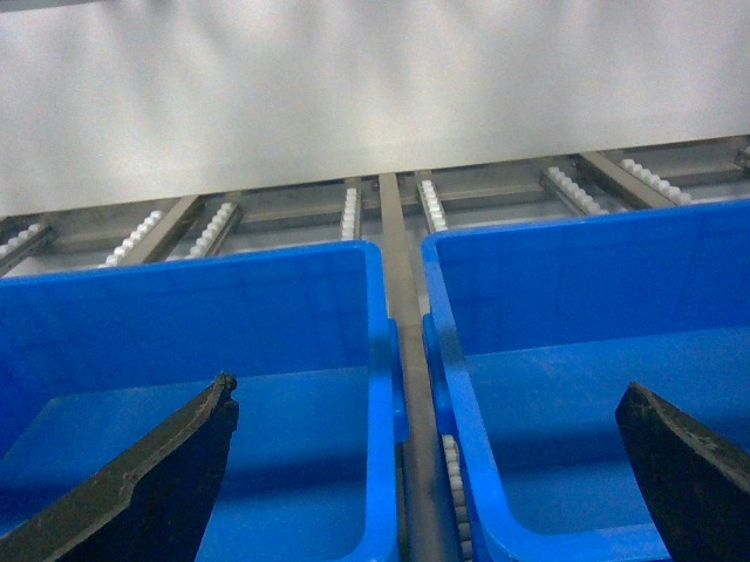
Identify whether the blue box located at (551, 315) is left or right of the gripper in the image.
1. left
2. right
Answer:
2. right
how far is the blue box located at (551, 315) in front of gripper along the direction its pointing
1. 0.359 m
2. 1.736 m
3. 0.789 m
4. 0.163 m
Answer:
1. 0.359 m
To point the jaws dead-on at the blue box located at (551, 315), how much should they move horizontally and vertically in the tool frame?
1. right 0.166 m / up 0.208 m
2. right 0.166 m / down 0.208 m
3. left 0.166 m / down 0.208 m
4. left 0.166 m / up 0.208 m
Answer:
2. right 0.166 m / down 0.208 m
